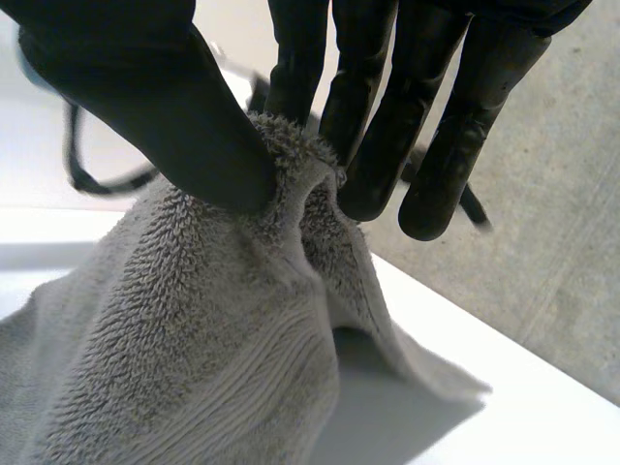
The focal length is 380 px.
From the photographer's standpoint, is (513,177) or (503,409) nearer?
(503,409)

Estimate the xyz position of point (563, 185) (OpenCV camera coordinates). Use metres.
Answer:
(0.428, -0.073, 0.630)

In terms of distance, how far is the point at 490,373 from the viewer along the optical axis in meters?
0.542

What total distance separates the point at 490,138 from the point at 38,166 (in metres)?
0.824

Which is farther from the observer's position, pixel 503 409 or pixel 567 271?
pixel 567 271

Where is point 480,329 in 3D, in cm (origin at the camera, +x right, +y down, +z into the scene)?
(31.4, 18.1, 68.4)

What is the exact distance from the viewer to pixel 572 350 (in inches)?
24.32

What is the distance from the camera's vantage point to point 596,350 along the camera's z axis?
0.594 metres

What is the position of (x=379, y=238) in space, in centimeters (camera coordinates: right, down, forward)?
(17.2, 2.2, 90.3)

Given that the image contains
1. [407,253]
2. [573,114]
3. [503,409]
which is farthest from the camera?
[407,253]

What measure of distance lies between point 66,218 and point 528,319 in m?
0.837

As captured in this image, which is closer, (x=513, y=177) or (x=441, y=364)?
(x=441, y=364)

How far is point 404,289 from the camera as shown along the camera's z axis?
29.78 inches

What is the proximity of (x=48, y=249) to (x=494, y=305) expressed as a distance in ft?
2.508

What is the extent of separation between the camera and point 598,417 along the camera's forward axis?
1.726 ft

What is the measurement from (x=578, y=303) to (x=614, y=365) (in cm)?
9.9

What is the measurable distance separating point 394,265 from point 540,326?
1.015ft

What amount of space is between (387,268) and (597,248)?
377 mm

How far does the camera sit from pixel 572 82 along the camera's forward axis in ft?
2.045

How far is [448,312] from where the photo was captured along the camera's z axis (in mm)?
713

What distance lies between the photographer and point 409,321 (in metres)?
0.620

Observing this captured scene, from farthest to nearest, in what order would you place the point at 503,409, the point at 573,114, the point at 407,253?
the point at 407,253 → the point at 573,114 → the point at 503,409

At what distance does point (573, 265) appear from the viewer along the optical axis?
24.35 inches
